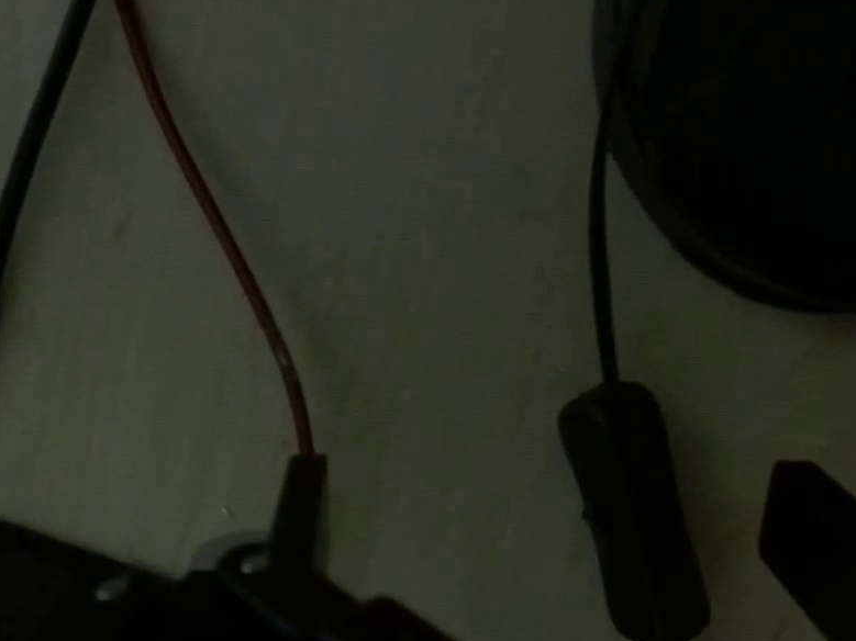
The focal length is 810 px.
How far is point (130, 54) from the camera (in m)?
0.172
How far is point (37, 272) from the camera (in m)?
0.181
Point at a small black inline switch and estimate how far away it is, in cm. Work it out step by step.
Position in the image: (633, 518)
Endpoints: (590, 530), (681, 505)
Size in pixels = sqrt((681 - 590)^2 + (530 - 505)^2) = 94 px
Physical size ≈ 2.0 cm
Distance = focal length * physical size / size in pixels = 810 * 2.0 / 94 = 17.2 cm
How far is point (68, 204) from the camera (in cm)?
17.8
